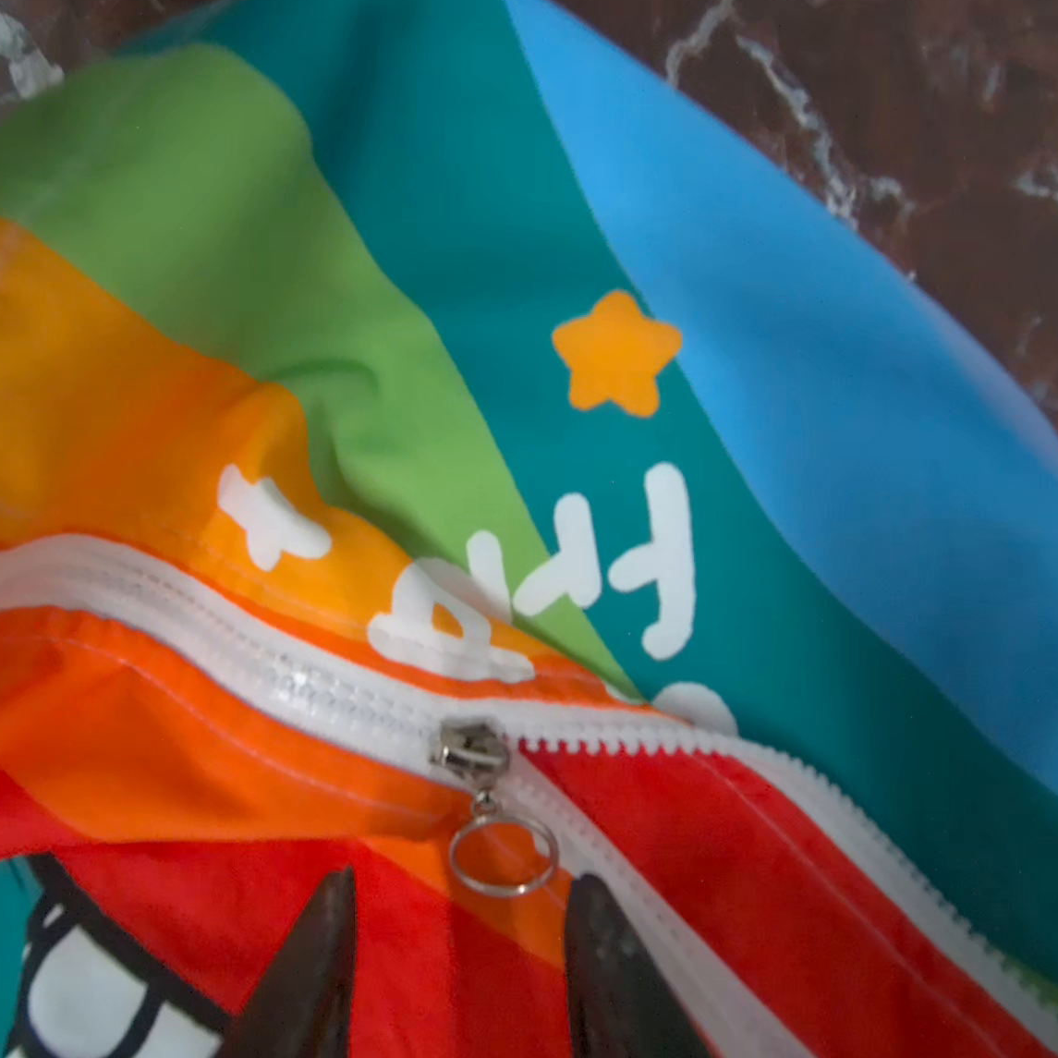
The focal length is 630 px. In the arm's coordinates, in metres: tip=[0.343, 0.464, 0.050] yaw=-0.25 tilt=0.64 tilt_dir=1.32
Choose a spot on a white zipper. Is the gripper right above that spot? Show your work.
White zipper: at (337, 699)
Where the gripper would land: (447, 864)
Offset right in the image ≈ -0.018 m
Offset up in the image ≈ 0.029 m
Image right, in the arm's axes = (cos(yaw), sin(yaw)) = (cos(-0.25), sin(-0.25)) = (0.969, -0.247)
Image up, in the arm's axes = (-sin(yaw), cos(yaw)) = (0.247, 0.969)
Move = offset right · image right + offset up · image up = -0.018 · (0.969, -0.247) + 0.029 · (0.247, 0.969) = (-0.010, 0.033) m
Target = tip + move = (0.343, 0.464) + (-0.010, 0.033) = (0.333, 0.497) m
Length of the move = √((-0.010)² + 0.033²) = 0.034 m
Lined up (within 0.02 m)? 0.034 ≥ 0.02, so no
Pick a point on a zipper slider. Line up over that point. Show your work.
Zipper slider: at (472, 750)
Where the gripper would land: (447, 864)
Offset right in the image ≈ 0.005 m
Offset up in the image ≈ 0.020 m
Image right, in the arm's axes = (cos(yaw), sin(yaw)) = (cos(-0.25), sin(-0.25)) = (0.969, -0.247)
Image up, in the arm's axes = (-sin(yaw), cos(yaw)) = (0.247, 0.969)
Move = offset right · image right + offset up · image up = 0.005 · (0.969, -0.247) + 0.020 · (0.247, 0.969) = (0.010, 0.018) m
Target = tip + move = (0.343, 0.464) + (0.010, 0.018) = (0.353, 0.482) m
Length of the move = √(0.010² + 0.018²) = 0.021 m
Lined up to begin with (within 0.02 m)? 0.021 ≥ 0.02, so no
